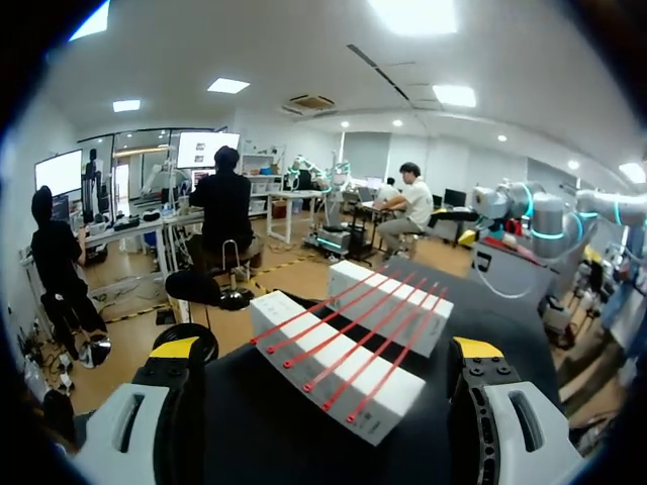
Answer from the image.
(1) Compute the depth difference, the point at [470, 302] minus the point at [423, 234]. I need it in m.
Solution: -1.74 m
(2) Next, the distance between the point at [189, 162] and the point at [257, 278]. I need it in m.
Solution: 1.38 m
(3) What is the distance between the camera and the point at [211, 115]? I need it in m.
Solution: 3.83 m
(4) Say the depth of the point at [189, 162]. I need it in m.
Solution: 1.56 m
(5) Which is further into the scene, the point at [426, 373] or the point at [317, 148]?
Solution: The point at [317, 148]
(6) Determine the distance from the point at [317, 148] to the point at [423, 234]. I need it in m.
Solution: 4.51 m
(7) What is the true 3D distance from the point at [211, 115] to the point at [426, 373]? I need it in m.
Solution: 5.76 m
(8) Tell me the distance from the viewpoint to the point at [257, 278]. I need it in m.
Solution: 2.16 m
